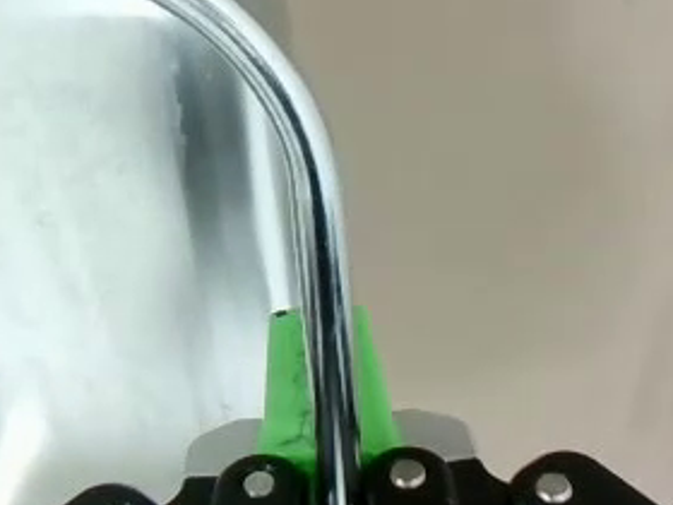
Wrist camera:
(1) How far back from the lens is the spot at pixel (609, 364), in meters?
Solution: About 0.38 meters from the camera.
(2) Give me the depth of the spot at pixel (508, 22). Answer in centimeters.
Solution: Somewhere near 30 centimeters.
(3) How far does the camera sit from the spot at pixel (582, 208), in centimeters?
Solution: It's about 34 centimeters away.
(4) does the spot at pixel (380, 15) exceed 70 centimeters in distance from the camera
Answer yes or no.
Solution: no
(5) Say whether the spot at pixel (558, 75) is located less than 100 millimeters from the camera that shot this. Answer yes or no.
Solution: no
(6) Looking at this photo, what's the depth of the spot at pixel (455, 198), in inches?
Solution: Approximately 13 inches.
